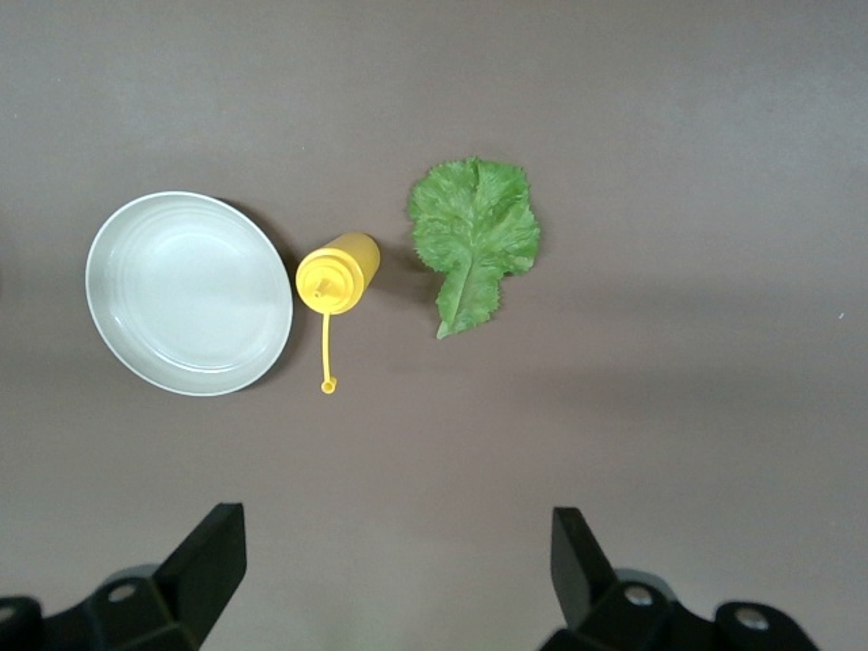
**After mirroring the image left-to-right, would the yellow squeeze bottle near (332, 278) sit to the left or right of the leaf near (478, 229)?
[1] left
[2] right**
[2]

**Put a dot at the midpoint of the leaf near (478, 229) and the yellow squeeze bottle near (332, 278): is the yellow squeeze bottle near (332, 278) to the dot's right or left?
[1] left
[2] right**
[1]

